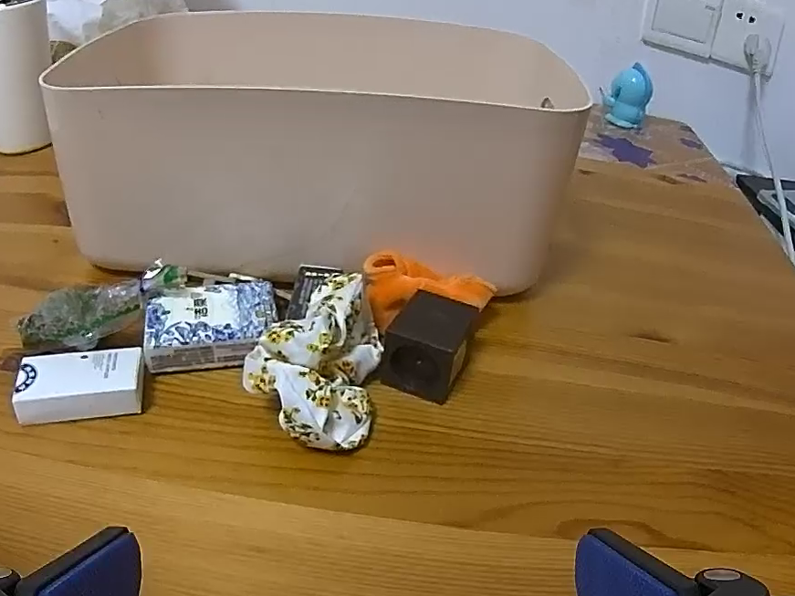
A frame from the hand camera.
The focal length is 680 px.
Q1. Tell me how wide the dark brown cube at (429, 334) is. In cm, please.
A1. around 3.7 cm

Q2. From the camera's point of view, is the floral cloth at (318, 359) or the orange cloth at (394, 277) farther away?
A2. the orange cloth

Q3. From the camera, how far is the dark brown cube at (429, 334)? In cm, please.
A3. around 30.4 cm

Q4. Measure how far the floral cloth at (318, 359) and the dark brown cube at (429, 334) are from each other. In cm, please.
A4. around 5.4 cm

